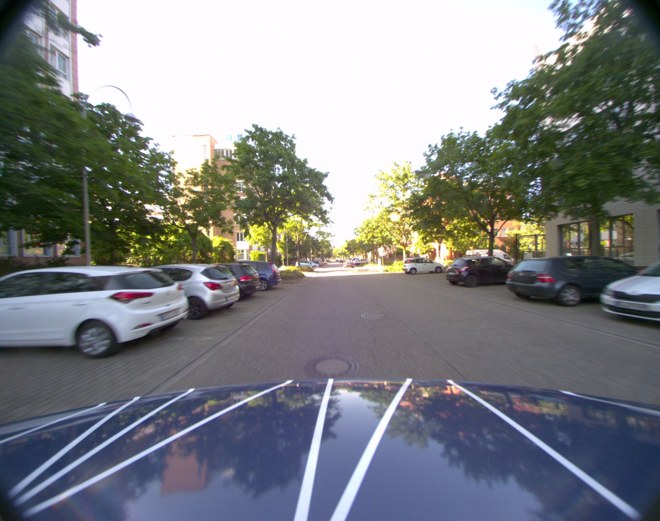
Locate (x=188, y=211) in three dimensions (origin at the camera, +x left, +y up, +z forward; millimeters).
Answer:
(9646, 3480, 15669)

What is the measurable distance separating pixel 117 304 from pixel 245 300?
6.23 m

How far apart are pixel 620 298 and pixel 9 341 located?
11.5 meters

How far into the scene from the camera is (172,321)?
4.64 metres

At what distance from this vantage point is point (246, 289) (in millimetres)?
8940

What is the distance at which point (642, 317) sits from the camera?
4565mm

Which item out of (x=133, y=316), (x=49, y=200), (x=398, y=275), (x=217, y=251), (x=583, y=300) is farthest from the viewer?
(x=217, y=251)

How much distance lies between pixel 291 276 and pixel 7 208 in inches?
550

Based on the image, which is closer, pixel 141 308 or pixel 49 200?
pixel 141 308

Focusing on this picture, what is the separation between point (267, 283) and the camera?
12122 millimetres

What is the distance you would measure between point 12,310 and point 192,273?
2955mm

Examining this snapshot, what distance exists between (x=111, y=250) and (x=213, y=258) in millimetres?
20115

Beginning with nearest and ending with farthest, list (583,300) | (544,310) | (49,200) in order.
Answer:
(583,300)
(544,310)
(49,200)

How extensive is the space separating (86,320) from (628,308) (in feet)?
33.5

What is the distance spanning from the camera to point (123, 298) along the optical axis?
3.89 metres

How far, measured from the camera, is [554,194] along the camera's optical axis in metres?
8.16

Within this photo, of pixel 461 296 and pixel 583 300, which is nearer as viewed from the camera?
pixel 583 300

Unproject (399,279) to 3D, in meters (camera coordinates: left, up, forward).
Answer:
(-5.31, -1.33, 18.17)

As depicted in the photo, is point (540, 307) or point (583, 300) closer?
point (583, 300)

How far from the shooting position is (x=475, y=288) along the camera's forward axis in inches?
436

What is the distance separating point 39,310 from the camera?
366 centimetres

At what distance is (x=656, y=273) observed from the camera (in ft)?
17.6

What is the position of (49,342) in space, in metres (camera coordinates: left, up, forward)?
(4.42, -1.25, 3.63)
